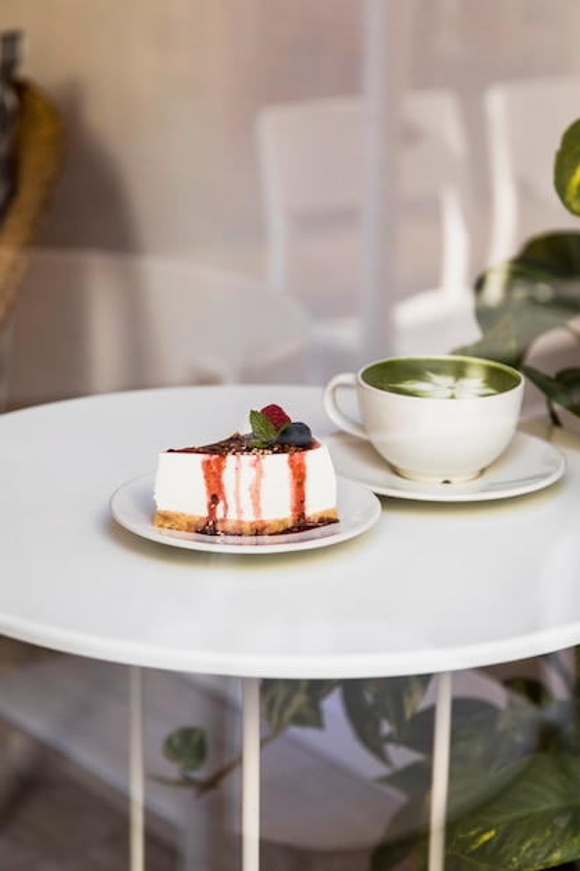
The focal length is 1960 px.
Q: quick check: the green plant leaf located at (365, 718) or the white saucer located at (347, 504) closer to cam?
[A] the green plant leaf
[B] the white saucer
A: B
Q: Checking: how far is the biscuit crust base from my camera right now?
[A] 1.21 m
[B] 0.29 m
[C] 2.48 m
[D] 0.59 m
A: A
Q: What's the distance from my viewpoint to the white ceramic cup?
[A] 0.72 m
[B] 1.28 m
A: B
Q: In this picture, how far from the camera is the spot at (155, 240)?
[A] 3.72 m
[B] 1.18 m
[C] 6.63 m
[D] 2.09 m
A: D
Q: Figure out the depth difference between the spot at (117, 259) and the closer spot at (532, 192)
[A] 0.77 m
[B] 0.45 m
A: B
Q: How far is the spot at (187, 281) from where the picture was taken?
[A] 3.03 m
[B] 4.54 m
[C] 2.03 m
A: C
Q: What is the direct line distance between the biscuit crust base located at (241, 525) and the white ceramic cup located at (433, 413)?
[A] 0.03 m
[B] 0.07 m
[C] 0.34 m
[D] 0.16 m
A: D
Q: How far is it from the green plant leaf located at (365, 718) over to the white saucer located at (347, 504)?
[A] 0.47 m
[B] 0.30 m
A: A
